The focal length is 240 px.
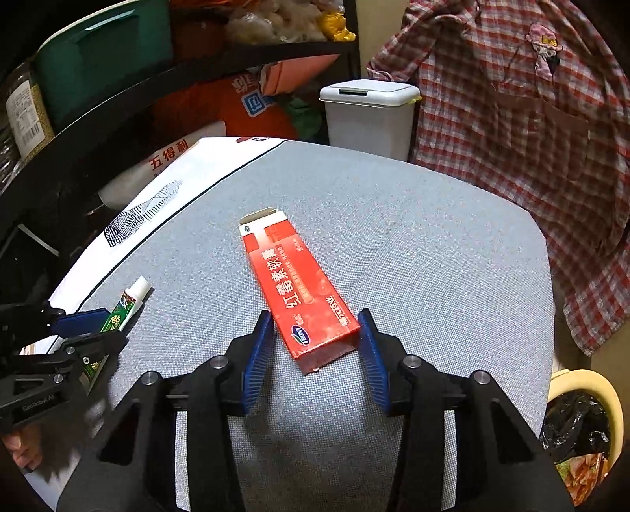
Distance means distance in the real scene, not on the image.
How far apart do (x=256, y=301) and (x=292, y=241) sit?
0.045 meters

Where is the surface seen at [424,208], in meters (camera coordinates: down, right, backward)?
(-0.043, 0.096, -0.194)

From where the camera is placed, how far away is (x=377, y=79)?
511 mm

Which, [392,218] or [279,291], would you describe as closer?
[279,291]

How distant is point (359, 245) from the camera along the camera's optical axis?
0.173 meters

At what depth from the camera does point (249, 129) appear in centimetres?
45.5

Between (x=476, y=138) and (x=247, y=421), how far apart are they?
2.501 feet

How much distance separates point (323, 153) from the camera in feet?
0.905

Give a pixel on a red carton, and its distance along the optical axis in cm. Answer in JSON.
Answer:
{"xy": [299, 292], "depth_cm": 11.9}

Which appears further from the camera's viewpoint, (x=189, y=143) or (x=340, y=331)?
(x=189, y=143)

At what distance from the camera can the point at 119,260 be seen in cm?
18.9

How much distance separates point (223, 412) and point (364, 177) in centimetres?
23.0

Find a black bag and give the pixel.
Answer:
(583, 414)

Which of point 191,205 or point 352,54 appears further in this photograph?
point 352,54

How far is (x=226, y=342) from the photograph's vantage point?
0.435 feet

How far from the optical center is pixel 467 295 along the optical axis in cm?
13.6

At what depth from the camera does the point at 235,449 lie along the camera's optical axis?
9.1 cm

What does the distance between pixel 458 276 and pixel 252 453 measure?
0.167 meters

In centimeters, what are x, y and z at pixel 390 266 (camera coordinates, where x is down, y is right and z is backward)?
(0.6, 5.1, -15.8)
